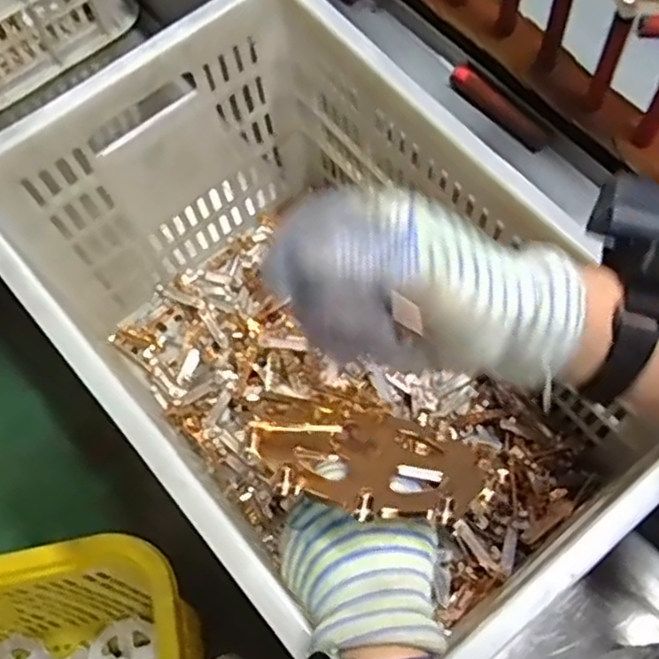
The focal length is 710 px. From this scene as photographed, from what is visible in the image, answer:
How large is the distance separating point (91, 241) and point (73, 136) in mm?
106

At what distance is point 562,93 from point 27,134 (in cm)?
40.7

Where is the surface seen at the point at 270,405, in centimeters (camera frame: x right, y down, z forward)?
(-5.2, 6.9, 63.9)

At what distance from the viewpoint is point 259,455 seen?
35.9 centimetres

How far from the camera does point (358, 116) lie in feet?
1.954

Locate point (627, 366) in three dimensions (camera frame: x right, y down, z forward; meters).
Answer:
(0.150, 0.019, 0.348)

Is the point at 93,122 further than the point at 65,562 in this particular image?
No

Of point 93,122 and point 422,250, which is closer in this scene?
point 422,250

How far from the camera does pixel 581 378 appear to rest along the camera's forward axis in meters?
0.349

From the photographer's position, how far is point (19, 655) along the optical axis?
117.6 cm

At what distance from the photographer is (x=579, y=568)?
368 millimetres

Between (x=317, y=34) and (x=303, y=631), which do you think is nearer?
(x=303, y=631)

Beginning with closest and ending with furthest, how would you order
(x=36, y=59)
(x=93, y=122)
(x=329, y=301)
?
1. (x=329, y=301)
2. (x=93, y=122)
3. (x=36, y=59)

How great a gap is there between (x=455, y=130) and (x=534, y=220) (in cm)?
8.5

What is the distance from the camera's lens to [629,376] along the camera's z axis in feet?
1.144

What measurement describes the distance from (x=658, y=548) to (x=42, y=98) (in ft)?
2.701

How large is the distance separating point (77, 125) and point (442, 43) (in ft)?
1.016

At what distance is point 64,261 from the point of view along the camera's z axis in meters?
0.616

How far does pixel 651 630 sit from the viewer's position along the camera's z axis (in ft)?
1.901

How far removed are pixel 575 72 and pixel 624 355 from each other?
0.331 m

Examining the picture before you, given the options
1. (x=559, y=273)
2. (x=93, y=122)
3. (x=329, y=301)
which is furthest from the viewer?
(x=93, y=122)

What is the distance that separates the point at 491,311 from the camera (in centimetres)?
32.3

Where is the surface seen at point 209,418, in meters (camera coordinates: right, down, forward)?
(-0.106, 0.081, 0.639)
